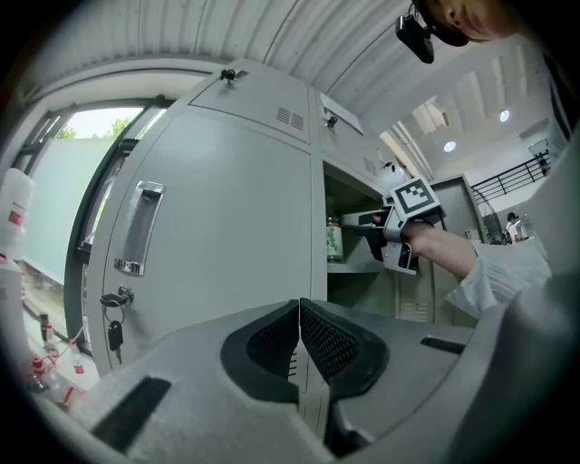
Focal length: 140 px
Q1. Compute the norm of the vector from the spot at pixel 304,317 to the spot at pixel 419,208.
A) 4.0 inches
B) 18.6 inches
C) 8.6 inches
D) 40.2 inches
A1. C

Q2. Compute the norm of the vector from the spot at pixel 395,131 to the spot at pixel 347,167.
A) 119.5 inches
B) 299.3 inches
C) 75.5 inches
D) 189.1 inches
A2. D

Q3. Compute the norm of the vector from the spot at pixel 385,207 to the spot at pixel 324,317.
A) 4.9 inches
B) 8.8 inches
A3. B

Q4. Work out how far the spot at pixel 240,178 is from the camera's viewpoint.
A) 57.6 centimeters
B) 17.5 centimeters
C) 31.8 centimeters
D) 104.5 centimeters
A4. B

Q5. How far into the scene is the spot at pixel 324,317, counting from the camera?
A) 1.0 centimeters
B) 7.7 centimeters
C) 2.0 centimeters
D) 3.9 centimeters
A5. B

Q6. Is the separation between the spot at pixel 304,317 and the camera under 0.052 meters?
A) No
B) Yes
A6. A

